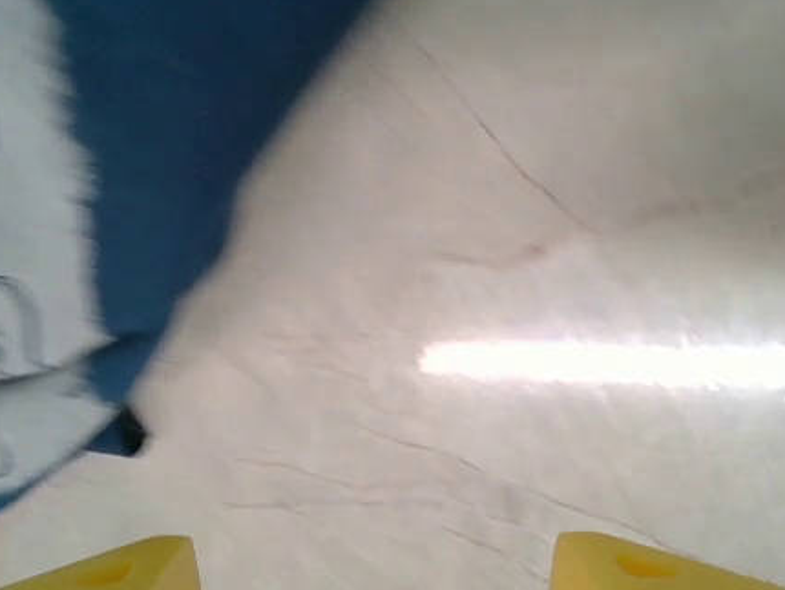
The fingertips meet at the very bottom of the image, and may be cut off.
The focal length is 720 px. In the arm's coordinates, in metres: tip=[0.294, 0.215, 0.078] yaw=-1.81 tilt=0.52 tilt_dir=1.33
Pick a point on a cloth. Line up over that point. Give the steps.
Cloth: pixel (46, 59)
Spot straight below the gripper: (529, 349)
Error right in the picture ≈ -0.079 m
Error up in the picture ≈ 0.057 m
Picture right, in the arm's axes = (cos(yaw), sin(yaw)) = (cos(-1.81), sin(-1.81)) = (-0.237, -0.972)
Picture up, in the arm's axes = (-sin(yaw), cos(yaw)) = (0.972, -0.237)
Move = error right · picture right + error up · picture up = -0.079 · (-0.237, -0.972) + 0.057 · (0.972, -0.237) = (0.074, 0.063) m
New position = tip + move = (0.294, 0.215) + (0.074, 0.063) = (0.368, 0.278) m
Length of the move = √(0.074² + 0.063²) = 0.097 m
Lined up already (within 0.02 m)? 0.097 ≥ 0.02, so no
